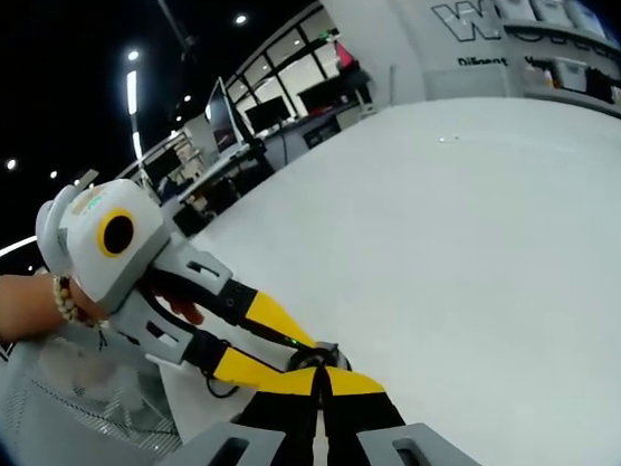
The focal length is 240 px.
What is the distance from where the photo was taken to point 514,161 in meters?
0.231

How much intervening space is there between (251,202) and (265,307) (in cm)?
43.5

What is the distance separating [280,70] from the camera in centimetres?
329.3

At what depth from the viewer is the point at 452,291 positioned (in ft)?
0.474

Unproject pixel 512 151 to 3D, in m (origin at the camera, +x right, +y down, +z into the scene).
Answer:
(0.312, -0.137, 0.253)

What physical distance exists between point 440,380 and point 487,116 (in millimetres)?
627

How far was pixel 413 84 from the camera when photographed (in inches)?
60.72

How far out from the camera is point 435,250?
0.184 metres

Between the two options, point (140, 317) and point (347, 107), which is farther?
point (347, 107)

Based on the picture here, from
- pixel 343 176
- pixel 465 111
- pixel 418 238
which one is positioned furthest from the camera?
pixel 465 111

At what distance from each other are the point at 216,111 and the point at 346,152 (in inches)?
19.46

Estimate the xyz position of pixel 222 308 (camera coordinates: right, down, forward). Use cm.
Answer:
(-5.6, 4.7, 13.6)

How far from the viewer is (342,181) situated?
0.399 m

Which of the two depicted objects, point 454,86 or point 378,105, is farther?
point 378,105

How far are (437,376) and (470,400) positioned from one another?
0.027 meters

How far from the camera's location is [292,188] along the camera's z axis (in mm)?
489

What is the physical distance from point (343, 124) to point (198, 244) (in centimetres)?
203.8

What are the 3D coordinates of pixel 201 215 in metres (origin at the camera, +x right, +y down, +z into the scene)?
(-1.712, -0.302, 3.438)

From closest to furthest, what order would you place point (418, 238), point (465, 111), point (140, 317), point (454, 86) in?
point (140, 317), point (418, 238), point (465, 111), point (454, 86)

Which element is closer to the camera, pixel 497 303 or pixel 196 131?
pixel 497 303

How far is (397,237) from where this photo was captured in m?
0.220

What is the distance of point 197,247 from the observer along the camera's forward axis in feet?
1.566

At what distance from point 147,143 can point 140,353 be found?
5455 millimetres
